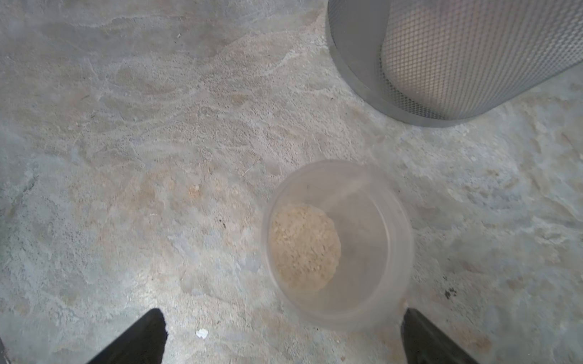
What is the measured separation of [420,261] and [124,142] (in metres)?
0.299

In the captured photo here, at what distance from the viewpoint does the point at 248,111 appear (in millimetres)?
245

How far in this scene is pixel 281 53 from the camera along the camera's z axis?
10.41 inches

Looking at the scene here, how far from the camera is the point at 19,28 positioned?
23.9 centimetres

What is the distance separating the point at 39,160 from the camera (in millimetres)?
212

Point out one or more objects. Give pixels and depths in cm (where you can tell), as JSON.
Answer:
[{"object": "clear jar", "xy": [336, 243]}, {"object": "table", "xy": [131, 139], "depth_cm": 22.5}, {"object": "mesh bin", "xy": [449, 46]}]

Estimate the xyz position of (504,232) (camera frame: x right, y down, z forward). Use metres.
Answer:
(0.207, 0.045, 0.247)

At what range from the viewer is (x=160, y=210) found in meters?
0.214

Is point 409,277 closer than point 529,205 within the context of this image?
Yes

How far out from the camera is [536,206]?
25.7 cm

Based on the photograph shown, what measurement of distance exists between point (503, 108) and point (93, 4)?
1.523 feet

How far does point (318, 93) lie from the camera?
0.258m

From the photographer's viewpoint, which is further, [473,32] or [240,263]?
[240,263]

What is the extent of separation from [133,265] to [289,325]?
0.468 feet

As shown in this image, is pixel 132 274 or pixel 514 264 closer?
pixel 132 274

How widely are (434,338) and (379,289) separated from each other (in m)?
0.153

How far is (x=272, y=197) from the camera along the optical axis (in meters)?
0.227

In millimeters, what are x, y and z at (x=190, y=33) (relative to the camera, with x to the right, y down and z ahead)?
(-111, -152, 258)
